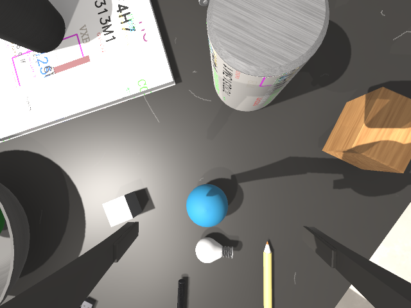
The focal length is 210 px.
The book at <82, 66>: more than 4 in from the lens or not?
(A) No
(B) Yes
(B) Yes
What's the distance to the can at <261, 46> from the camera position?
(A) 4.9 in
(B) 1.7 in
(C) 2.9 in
(A) 4.9 in
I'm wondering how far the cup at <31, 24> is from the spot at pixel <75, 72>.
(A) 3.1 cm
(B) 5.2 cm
(B) 5.2 cm
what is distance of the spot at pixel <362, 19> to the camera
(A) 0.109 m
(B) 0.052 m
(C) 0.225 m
(C) 0.225 m
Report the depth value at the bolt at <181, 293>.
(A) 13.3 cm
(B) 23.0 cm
(B) 23.0 cm
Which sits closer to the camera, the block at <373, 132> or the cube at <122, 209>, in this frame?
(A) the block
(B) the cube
(A) the block
